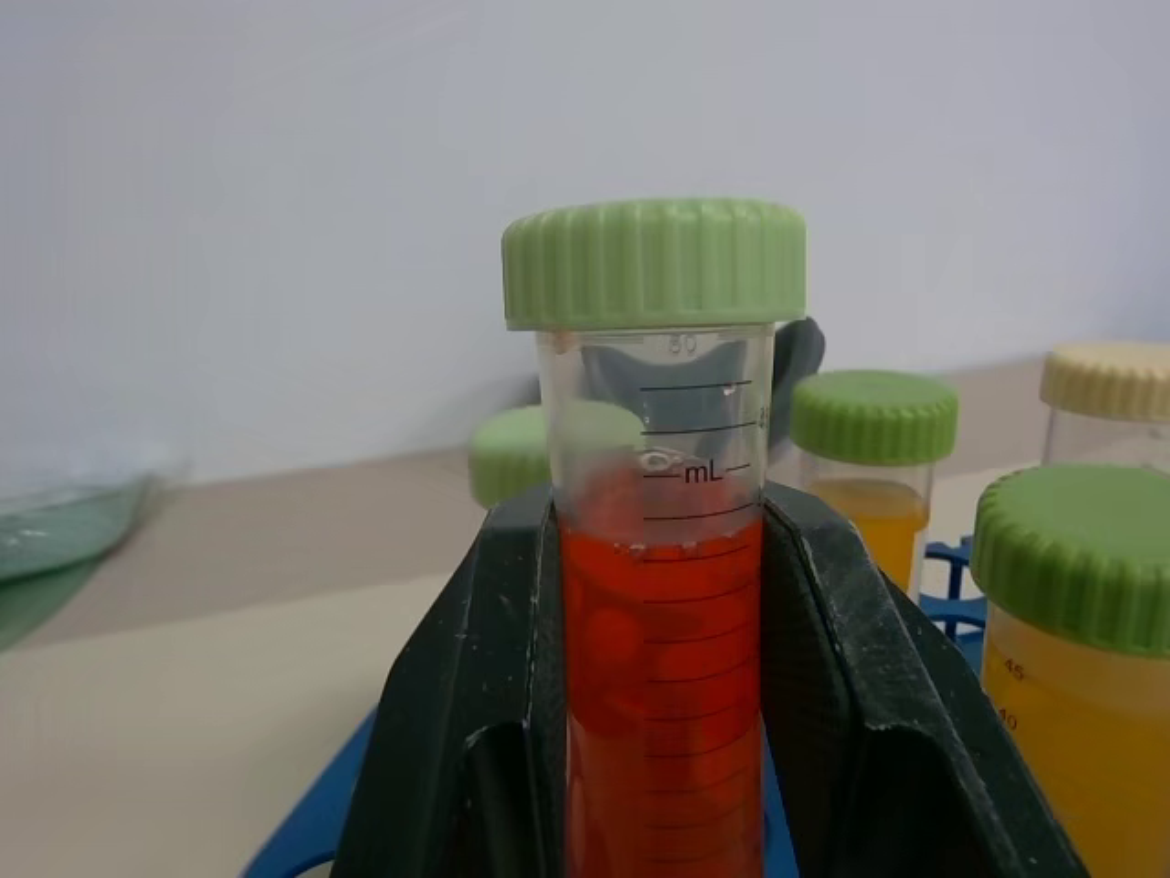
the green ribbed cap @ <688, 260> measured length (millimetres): 31
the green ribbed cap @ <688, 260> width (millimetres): 12
